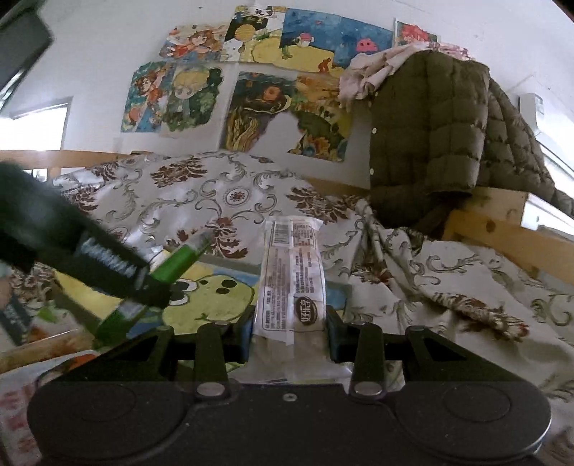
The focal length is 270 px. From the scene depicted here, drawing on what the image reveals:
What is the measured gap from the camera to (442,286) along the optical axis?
1.198 ft

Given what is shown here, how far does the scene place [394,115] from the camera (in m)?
0.697

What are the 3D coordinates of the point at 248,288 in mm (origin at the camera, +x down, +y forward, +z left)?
(63, 400, 63)

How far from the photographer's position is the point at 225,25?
2.977ft

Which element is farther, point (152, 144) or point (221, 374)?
point (152, 144)

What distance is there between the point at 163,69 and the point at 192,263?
126.2 centimetres

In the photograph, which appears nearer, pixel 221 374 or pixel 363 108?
pixel 221 374

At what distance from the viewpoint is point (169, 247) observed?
0.465 meters

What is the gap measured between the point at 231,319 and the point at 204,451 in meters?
0.293

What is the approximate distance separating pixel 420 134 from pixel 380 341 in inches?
28.21

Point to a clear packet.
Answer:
(292,283)

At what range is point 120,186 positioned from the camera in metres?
0.579

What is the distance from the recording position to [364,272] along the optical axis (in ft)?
1.504

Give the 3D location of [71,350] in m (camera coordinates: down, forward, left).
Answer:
(0.080, 0.144, 0.169)

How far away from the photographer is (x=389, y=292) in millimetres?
370

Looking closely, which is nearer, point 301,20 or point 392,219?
point 392,219

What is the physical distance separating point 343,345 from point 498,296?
315 mm

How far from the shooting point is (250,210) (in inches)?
23.94
